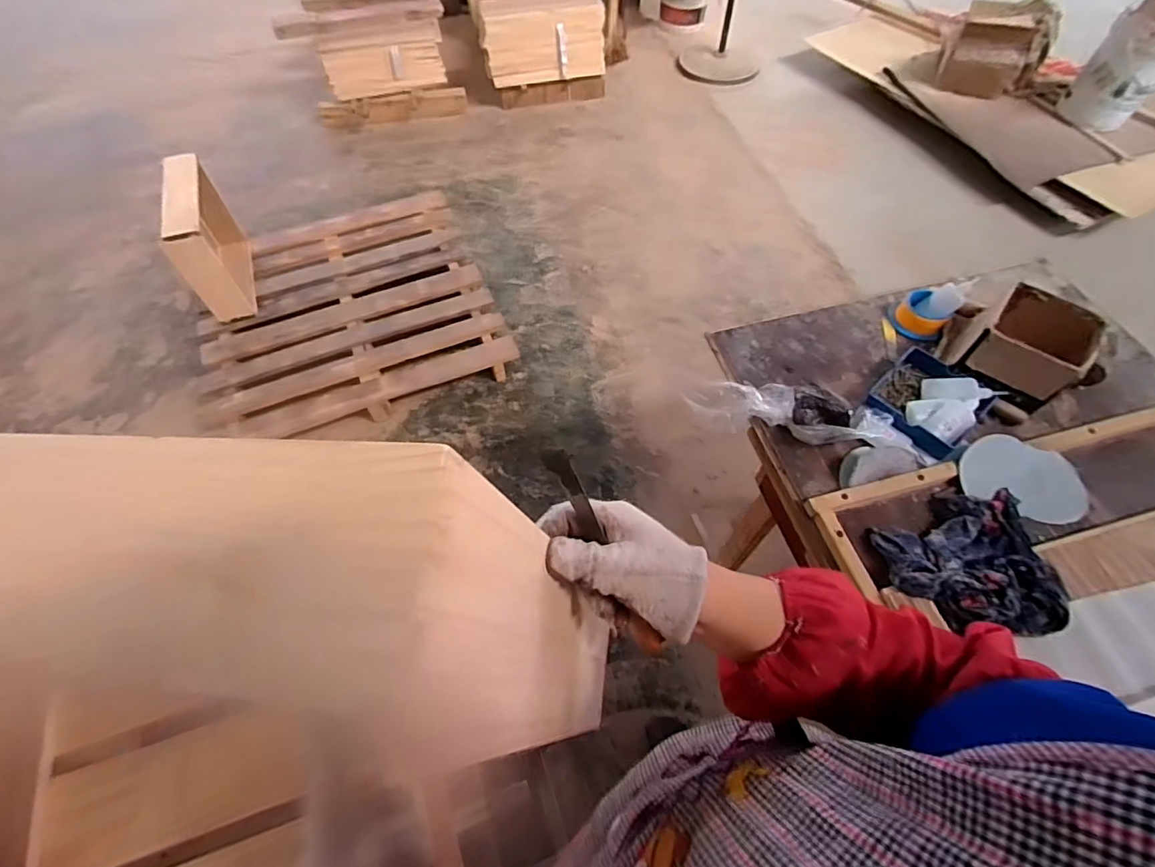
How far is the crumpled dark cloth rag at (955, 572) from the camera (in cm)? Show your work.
Edge pixels: (865, 531), (1069, 620)
Physical size ≈ 29.4 cm
Size in pixels = √((1069 − 865)² + (620 − 531)²) = 223 px
Focal length ≈ 530 px
Distance = focal length × physical size / size in pixels = 530 × 29.4 / 223 = 69.9 cm
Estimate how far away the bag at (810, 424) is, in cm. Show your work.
Edge pixels: (686, 399), (935, 459)
Physical size ≈ 40.4 cm
Size in pixels = √((935 − 686)² + (459 − 399)²) = 256 px
Distance = focal length × physical size / size in pixels = 530 × 40.4 / 256 = 83.6 cm
